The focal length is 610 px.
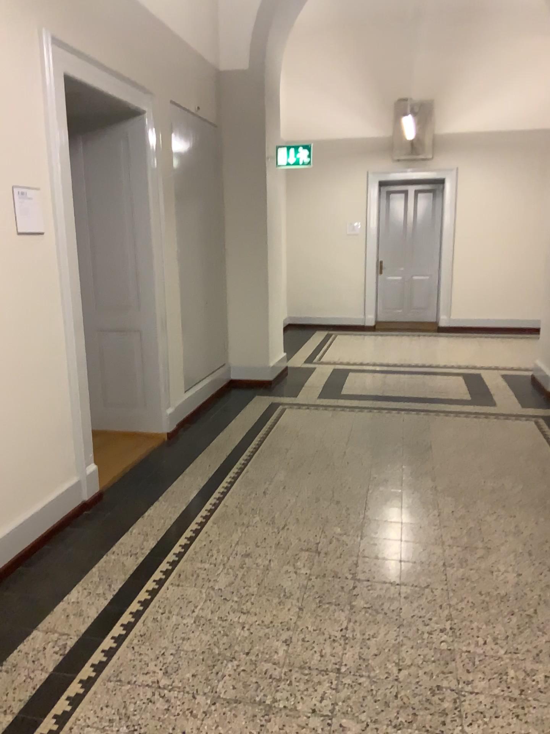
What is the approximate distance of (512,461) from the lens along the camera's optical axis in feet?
13.3

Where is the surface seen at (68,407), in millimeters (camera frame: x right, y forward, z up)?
(-1109, 3283, -261)

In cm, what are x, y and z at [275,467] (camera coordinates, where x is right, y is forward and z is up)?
(1, 400, -71)

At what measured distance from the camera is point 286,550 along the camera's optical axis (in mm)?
2953

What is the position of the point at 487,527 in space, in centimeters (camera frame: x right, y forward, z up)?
(111, 316, -88)

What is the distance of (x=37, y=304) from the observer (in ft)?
9.88

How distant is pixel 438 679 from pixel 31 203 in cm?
266

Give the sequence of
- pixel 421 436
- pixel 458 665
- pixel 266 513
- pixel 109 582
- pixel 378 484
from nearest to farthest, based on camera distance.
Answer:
1. pixel 458 665
2. pixel 109 582
3. pixel 266 513
4. pixel 378 484
5. pixel 421 436

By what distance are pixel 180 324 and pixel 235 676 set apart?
3.16 metres

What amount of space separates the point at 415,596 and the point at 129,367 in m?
2.77

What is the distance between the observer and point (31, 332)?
299 cm

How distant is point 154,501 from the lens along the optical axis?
11.5ft

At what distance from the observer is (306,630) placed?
7.68 ft

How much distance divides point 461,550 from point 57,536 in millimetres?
2012

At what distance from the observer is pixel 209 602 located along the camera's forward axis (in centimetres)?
253

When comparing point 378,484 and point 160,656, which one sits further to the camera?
point 378,484

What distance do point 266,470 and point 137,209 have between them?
204 centimetres

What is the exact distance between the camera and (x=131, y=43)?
13.0 ft

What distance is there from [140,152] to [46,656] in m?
3.23

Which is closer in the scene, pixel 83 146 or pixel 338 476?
pixel 338 476

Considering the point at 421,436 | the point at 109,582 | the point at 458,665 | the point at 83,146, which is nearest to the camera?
the point at 458,665

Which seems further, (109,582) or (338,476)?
(338,476)

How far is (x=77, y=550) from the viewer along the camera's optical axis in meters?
2.95
